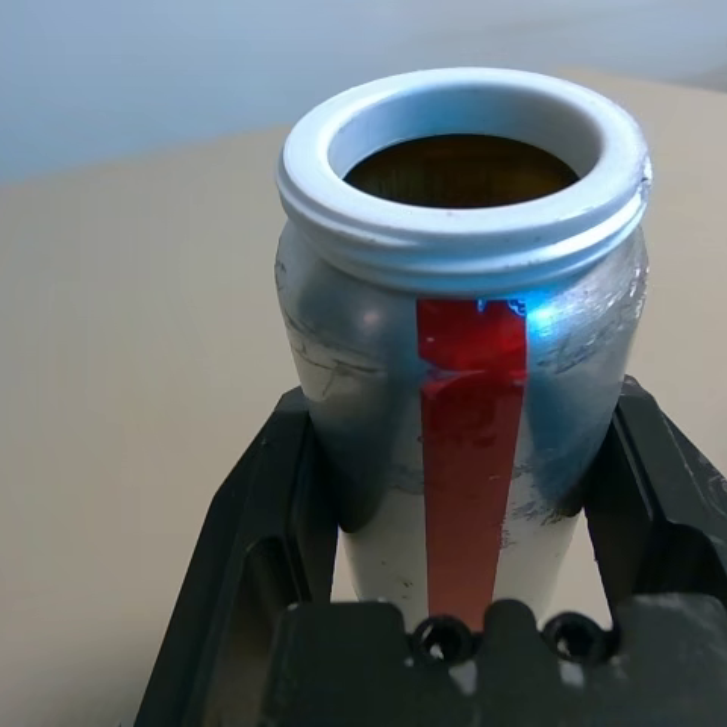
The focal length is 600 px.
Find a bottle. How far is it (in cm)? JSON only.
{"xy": [458, 349], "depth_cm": 7.2}
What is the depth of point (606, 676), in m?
0.057
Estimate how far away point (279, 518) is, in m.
0.080
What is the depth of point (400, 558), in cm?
10.2
